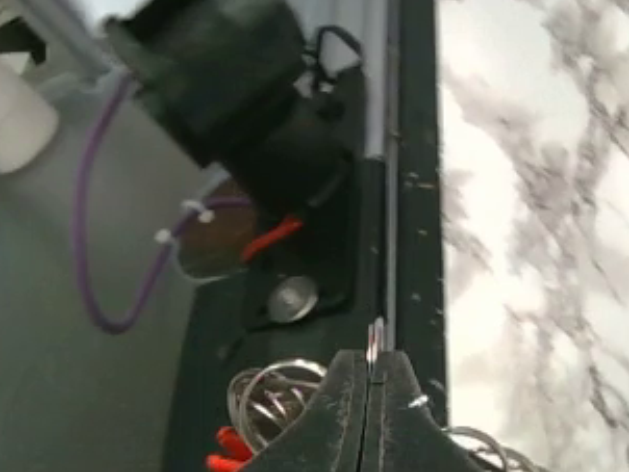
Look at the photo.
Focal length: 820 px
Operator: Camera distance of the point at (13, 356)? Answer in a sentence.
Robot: From the viewpoint of this photo, the point at (13, 356) is 57.3 cm away.
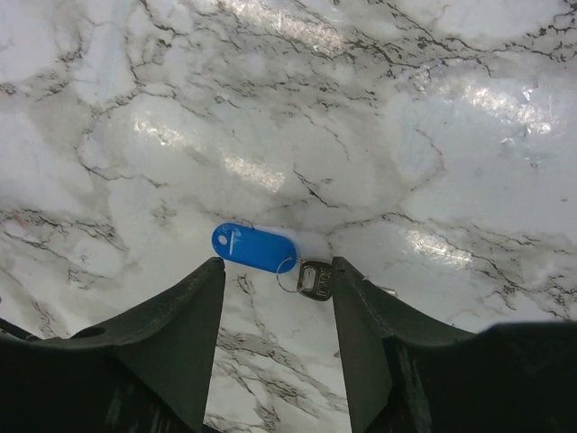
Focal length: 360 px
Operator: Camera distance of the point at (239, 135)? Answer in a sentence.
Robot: From the viewpoint of this photo, the point at (239, 135) is 17.7 cm away.
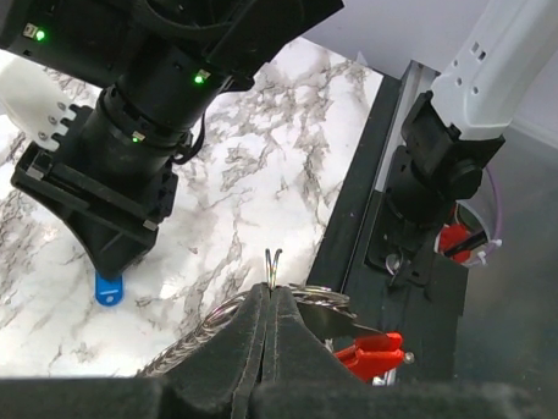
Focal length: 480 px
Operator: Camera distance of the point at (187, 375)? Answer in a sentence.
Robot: From the viewpoint of this photo, the point at (187, 375) is 7.9 cm away.
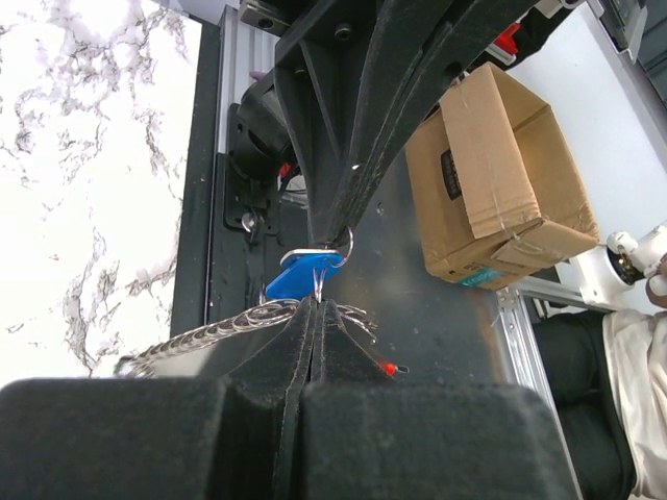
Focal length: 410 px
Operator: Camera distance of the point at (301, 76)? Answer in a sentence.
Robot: From the viewpoint of this photo, the point at (301, 76) is 17.5 cm away.
